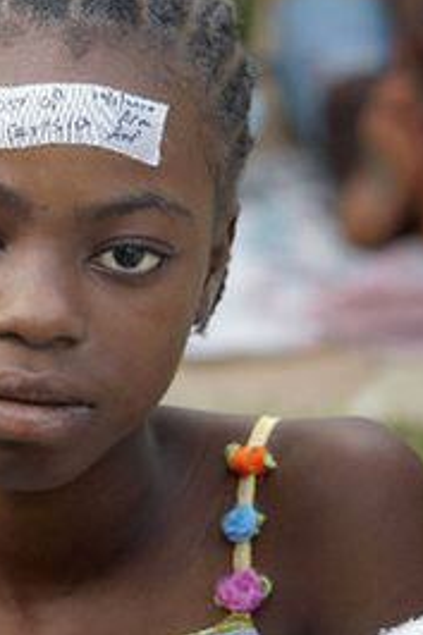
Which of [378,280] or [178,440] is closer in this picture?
[178,440]

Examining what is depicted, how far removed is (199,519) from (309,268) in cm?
335

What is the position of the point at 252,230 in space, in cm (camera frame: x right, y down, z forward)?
(9, -18, 499)

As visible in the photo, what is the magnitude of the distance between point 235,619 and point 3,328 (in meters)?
0.27

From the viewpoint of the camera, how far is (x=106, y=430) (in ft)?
4.29

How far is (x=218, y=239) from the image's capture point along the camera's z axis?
1420mm

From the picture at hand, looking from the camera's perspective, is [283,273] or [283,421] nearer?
[283,421]

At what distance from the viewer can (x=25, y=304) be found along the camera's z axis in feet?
4.15

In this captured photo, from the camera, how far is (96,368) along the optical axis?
1.29 m

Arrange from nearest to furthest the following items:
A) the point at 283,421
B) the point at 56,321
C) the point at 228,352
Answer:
the point at 56,321, the point at 283,421, the point at 228,352

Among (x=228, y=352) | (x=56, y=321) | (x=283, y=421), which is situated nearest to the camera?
(x=56, y=321)

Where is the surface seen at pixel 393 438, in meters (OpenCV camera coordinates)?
(0.11, 0.08, 1.51)

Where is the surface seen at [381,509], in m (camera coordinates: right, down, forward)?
(0.10, 0.12, 1.47)

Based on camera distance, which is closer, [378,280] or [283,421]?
[283,421]

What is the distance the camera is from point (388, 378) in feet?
14.1

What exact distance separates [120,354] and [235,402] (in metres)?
2.87

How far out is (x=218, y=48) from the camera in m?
1.39

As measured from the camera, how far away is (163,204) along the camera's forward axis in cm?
133

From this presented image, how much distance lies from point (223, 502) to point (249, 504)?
22 mm

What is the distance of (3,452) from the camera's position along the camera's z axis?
130 centimetres

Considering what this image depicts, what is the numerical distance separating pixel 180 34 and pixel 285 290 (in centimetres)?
333

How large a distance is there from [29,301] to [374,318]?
3.28 meters

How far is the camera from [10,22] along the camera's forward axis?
1.34m
